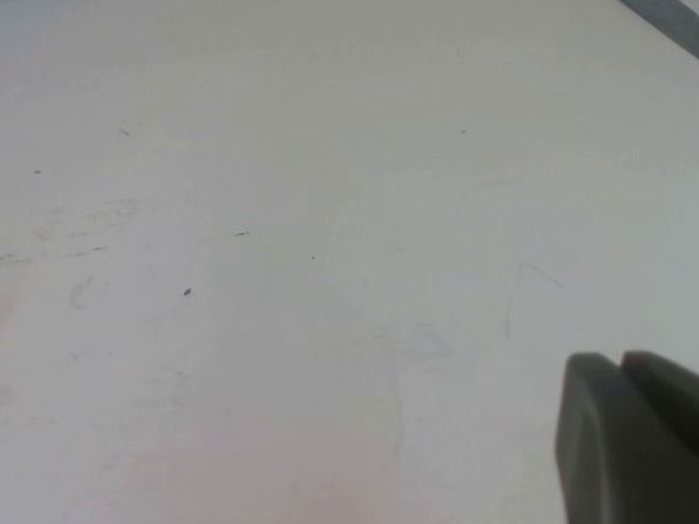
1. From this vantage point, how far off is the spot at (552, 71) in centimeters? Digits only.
50.2
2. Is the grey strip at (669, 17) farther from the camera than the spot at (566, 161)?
Yep
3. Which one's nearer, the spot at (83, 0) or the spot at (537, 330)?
spot at (537, 330)
